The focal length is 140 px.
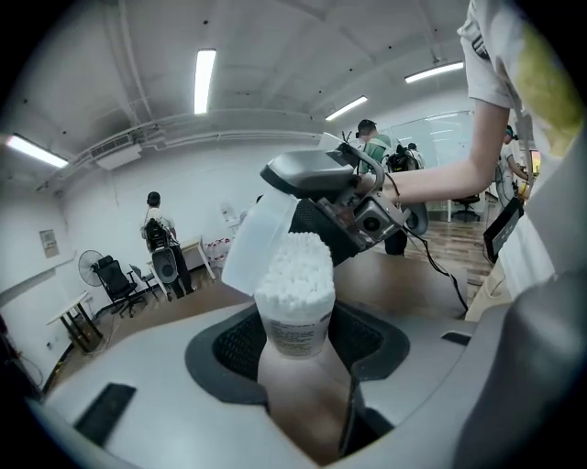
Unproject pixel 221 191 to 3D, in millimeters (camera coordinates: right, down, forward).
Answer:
(-1626, -902, 2819)

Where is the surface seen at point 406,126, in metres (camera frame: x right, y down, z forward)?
(2.890, -2.727, 2.456)

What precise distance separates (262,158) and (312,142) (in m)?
2.025

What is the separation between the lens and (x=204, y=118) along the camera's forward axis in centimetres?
220.9

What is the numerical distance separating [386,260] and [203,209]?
321.9cm

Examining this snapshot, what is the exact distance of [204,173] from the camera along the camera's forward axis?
8.438 ft

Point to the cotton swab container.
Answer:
(294, 316)

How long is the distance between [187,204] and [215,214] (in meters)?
0.645

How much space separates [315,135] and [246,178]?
243.3 cm

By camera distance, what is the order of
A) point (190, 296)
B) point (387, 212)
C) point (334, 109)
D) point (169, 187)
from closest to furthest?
1. point (387, 212)
2. point (190, 296)
3. point (169, 187)
4. point (334, 109)

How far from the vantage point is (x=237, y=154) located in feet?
9.572

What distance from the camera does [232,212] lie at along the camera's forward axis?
2.981 metres

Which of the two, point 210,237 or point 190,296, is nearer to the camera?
point 190,296

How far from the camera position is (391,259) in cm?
43.8

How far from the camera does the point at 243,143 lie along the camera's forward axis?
2967 mm

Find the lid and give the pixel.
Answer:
(252, 240)

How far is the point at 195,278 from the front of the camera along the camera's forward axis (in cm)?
224.4

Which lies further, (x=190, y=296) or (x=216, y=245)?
(x=216, y=245)

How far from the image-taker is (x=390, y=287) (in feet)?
1.082
